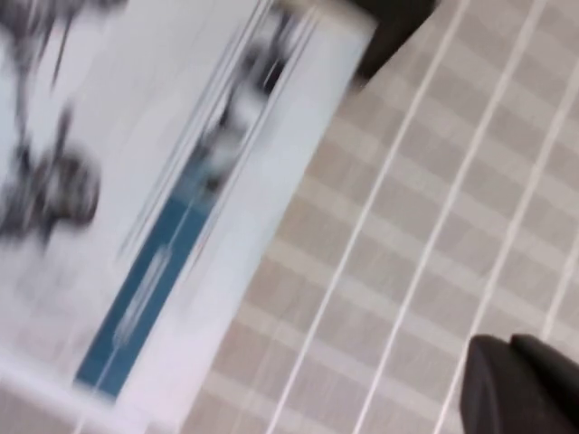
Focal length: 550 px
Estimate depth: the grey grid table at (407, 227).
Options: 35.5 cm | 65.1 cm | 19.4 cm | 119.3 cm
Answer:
35.5 cm
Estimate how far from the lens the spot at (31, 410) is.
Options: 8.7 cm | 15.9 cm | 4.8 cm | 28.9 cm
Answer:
28.9 cm
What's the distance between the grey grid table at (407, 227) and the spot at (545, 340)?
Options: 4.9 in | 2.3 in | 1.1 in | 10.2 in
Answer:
4.9 in
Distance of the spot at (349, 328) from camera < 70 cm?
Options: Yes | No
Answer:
Yes
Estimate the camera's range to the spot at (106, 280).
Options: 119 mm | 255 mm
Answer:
255 mm
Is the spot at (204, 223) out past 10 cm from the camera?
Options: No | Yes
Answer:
Yes
